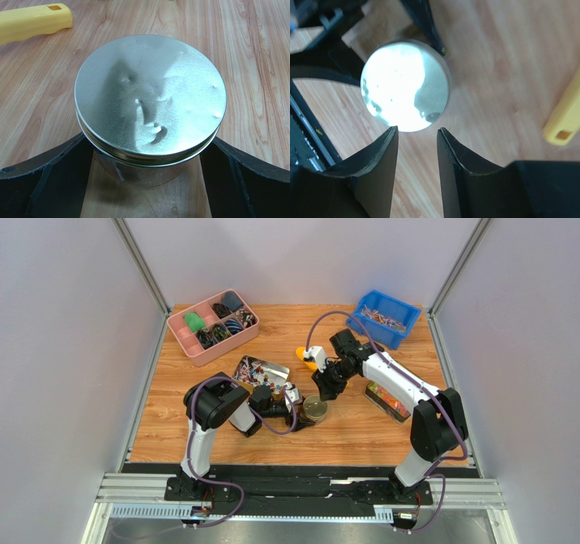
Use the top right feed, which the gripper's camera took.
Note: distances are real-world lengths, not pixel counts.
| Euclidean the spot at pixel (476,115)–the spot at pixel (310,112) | 26 cm |
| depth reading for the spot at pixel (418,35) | 22 cm |
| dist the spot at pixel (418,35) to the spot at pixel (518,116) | 15 cm |
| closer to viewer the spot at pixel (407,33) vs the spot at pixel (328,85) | The spot at pixel (407,33) |
